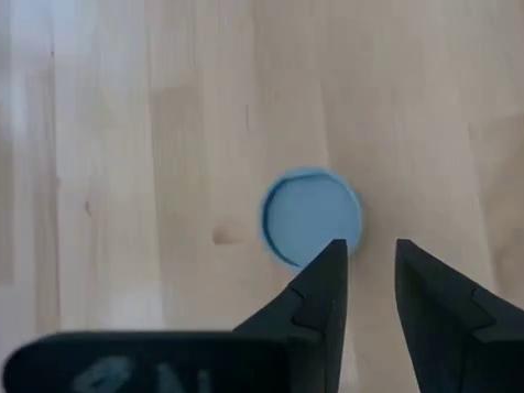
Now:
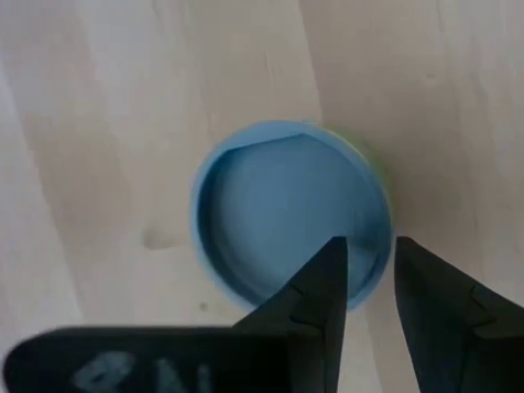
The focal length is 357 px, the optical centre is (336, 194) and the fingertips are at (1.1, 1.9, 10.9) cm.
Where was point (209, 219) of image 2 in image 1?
[267, 220]
